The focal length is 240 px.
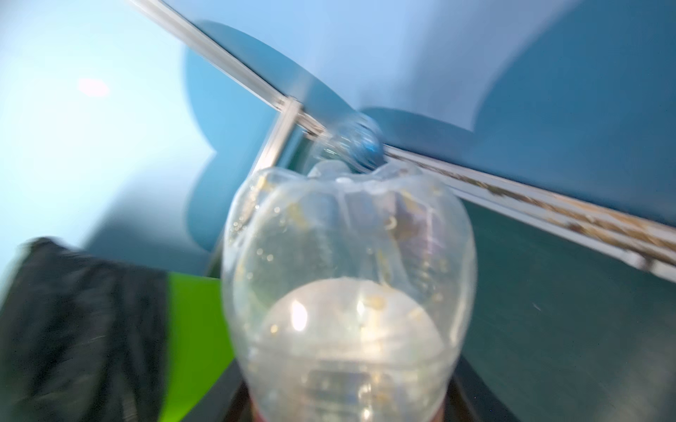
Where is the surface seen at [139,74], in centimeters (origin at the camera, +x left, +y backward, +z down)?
(37.7, -44.6, -21.4)

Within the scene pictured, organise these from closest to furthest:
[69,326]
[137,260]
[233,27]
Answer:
[69,326], [233,27], [137,260]

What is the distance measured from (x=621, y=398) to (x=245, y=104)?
0.713 meters

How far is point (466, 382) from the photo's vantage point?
6.6cm

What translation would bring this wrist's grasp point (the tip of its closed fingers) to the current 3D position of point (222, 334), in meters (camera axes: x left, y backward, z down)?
(0.203, -0.317, 0.176)

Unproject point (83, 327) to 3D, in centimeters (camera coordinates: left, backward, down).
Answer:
(31.6, -29.2, 15.2)

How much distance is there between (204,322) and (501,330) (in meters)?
0.443

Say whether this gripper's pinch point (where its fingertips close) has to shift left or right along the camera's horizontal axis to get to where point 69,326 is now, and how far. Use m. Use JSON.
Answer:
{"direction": "left", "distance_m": 0.325}

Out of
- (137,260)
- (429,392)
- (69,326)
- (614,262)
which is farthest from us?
(137,260)

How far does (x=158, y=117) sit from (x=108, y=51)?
118mm

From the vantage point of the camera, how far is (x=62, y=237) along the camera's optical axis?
0.454 metres

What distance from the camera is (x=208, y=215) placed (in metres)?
0.611

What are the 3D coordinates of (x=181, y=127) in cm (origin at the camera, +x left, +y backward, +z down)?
(34.3, -51.4, -13.8)

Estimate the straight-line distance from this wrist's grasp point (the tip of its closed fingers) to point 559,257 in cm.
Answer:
29.5

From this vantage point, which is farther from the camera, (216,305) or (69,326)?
(216,305)

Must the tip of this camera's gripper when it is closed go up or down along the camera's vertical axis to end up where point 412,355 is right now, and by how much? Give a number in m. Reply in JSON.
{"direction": "up", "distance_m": 0.017}

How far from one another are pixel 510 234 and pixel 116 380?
1.647 ft

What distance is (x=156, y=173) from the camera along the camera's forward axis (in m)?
0.514

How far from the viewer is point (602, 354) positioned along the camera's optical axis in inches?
8.78

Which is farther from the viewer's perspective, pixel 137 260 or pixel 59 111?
pixel 137 260

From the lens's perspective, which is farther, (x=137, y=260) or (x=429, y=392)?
(x=137, y=260)

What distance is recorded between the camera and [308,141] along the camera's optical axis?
650 millimetres

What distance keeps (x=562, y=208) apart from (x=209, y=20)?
0.589m

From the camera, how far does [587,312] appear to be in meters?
0.237

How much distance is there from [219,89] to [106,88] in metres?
0.190

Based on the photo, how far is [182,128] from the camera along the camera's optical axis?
0.515 meters

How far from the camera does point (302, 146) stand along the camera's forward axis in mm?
662
